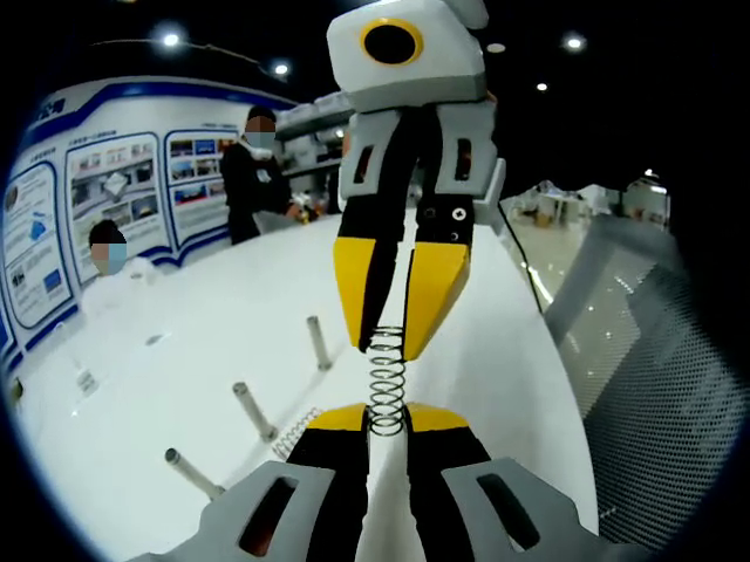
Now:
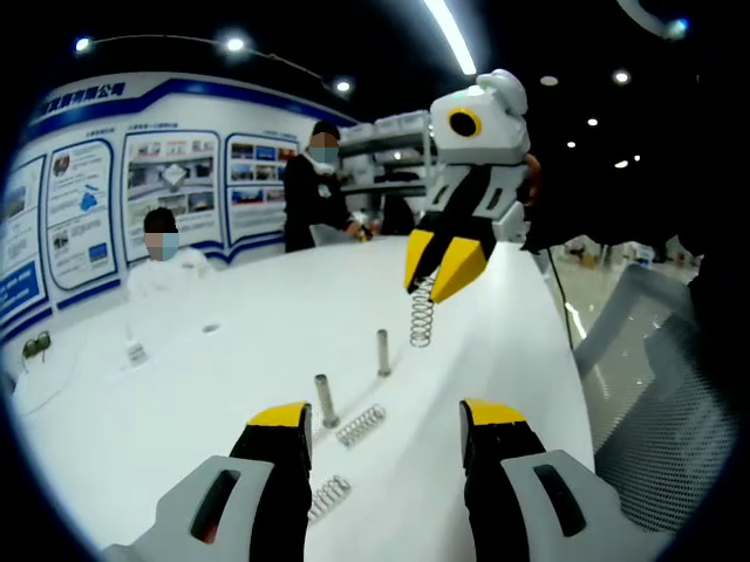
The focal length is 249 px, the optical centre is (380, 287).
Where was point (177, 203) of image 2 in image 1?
[121, 212]
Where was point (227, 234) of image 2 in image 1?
[174, 236]
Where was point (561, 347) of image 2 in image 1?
[530, 314]
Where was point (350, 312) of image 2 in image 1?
[290, 299]
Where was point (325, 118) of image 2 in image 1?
[263, 104]
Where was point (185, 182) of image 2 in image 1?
[127, 189]
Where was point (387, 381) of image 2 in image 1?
[327, 375]
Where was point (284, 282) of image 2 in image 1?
[225, 277]
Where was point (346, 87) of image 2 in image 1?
[283, 69]
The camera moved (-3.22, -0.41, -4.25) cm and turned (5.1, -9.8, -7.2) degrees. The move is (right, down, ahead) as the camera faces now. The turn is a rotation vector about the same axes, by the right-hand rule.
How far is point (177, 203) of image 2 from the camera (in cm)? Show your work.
Match in image 1: (121, 212)
Lens distortion: too large to triangulate
Depth by eye: about 144.0 cm
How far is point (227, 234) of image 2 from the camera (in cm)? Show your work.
Match in image 1: (174, 236)
Lens distortion: too large to triangulate
Depth by eye: about 195.7 cm
